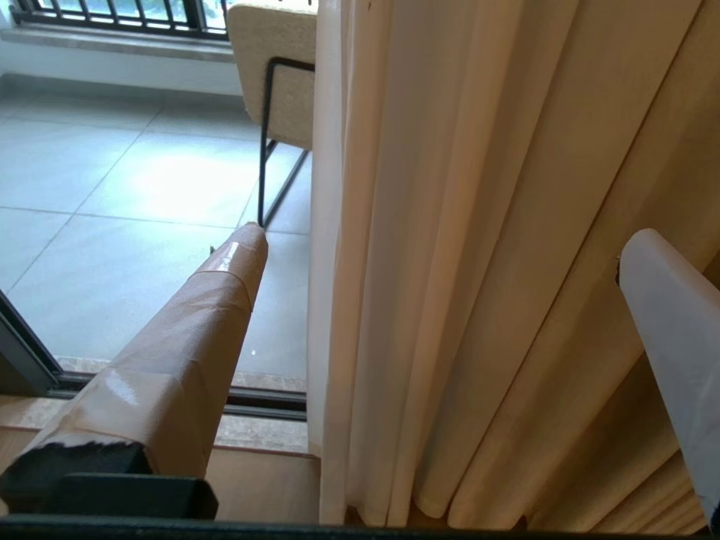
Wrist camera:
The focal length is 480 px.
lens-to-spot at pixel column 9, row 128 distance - 2.1m
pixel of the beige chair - column 276, row 67
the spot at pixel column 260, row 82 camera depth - 1.4m
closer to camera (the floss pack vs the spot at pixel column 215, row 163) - no floss pack in view
